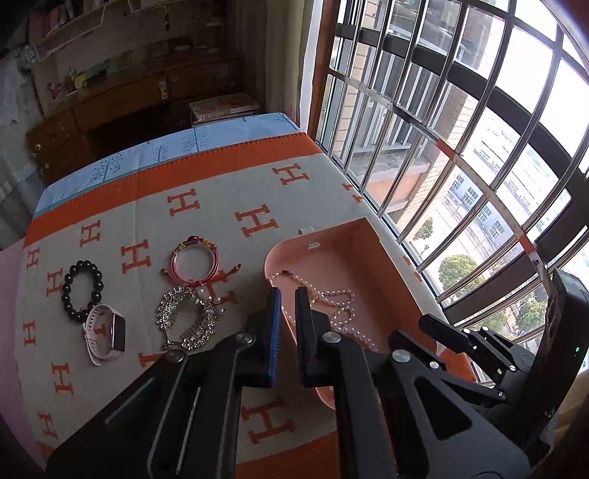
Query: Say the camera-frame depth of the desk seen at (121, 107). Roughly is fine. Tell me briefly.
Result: About 0.70 metres.
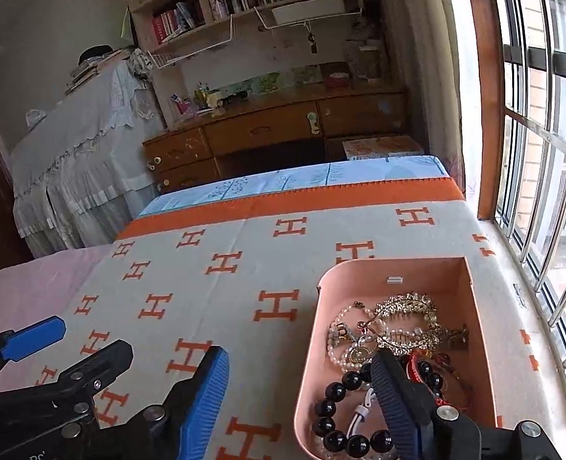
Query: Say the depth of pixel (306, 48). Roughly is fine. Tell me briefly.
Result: About 1.43 metres.
